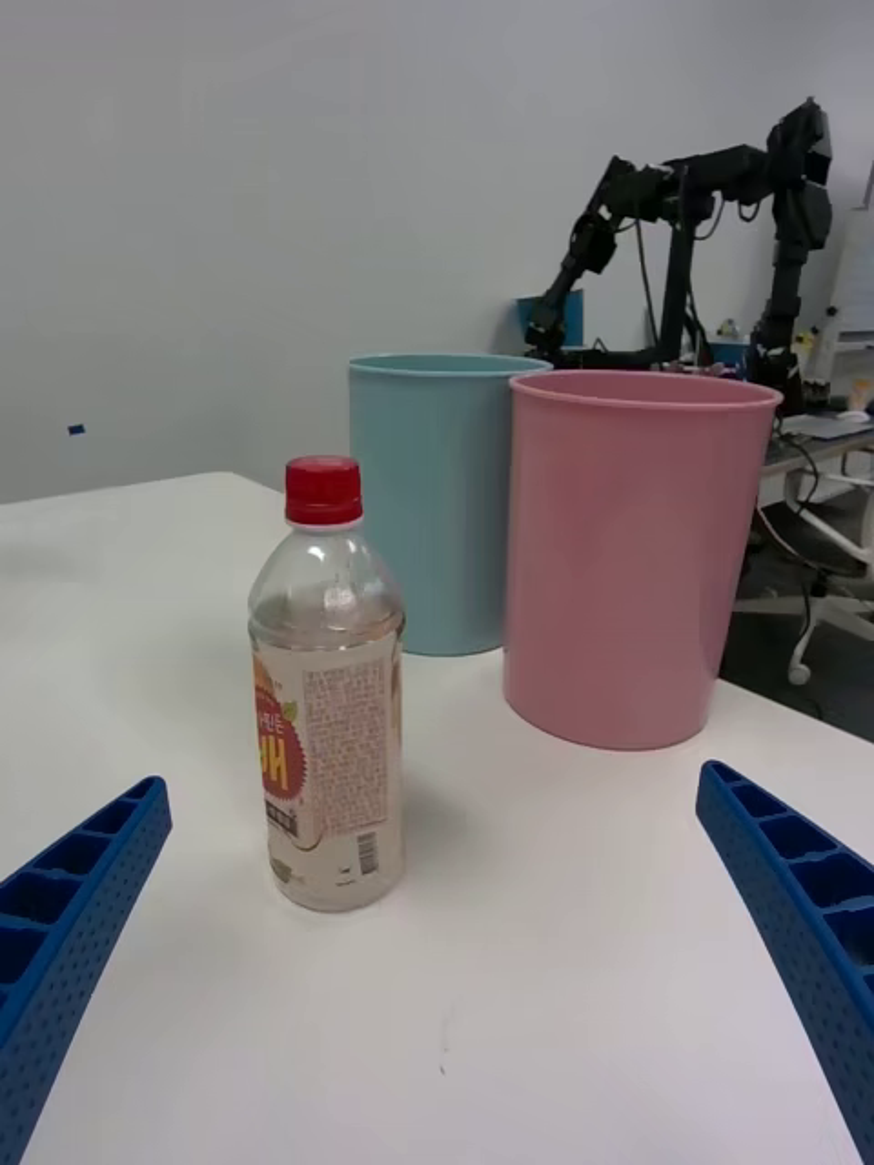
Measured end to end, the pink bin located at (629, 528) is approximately 10.4 in.
